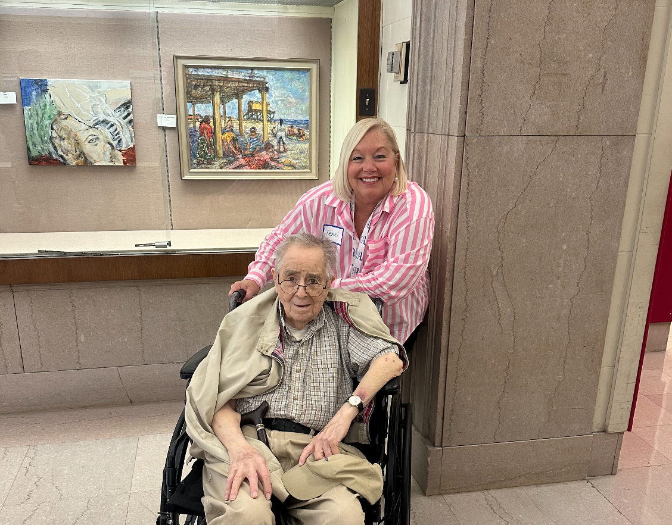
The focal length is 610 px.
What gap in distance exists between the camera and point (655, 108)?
2.34 m

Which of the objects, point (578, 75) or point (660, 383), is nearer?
point (578, 75)

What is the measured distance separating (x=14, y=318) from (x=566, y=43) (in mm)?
2803

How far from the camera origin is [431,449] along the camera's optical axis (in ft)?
8.36

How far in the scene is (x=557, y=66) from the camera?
220 centimetres

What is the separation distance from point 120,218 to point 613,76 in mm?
2346

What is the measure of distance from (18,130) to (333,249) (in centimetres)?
190

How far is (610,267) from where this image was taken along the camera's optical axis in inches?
96.8

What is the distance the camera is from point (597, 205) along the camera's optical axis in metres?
2.38

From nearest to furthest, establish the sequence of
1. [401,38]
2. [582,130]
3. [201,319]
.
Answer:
[582,130] < [401,38] < [201,319]

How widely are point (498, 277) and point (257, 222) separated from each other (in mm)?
1424

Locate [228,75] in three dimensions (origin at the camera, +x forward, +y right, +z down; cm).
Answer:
(305, -54, -93)

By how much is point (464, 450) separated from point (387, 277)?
3.02ft

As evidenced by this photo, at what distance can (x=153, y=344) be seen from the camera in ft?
10.7

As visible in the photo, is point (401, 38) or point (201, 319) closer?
point (401, 38)

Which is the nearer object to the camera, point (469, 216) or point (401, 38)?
point (469, 216)

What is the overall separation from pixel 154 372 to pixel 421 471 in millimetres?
1526

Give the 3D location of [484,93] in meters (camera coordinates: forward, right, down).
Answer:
(2.18, 0.53, -0.60)

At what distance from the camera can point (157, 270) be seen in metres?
3.11

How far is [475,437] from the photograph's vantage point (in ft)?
8.44

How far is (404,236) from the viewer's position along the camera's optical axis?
2190 mm

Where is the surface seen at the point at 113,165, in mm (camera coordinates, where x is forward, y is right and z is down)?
(3073, -1120, -487)

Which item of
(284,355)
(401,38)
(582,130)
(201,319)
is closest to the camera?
(284,355)
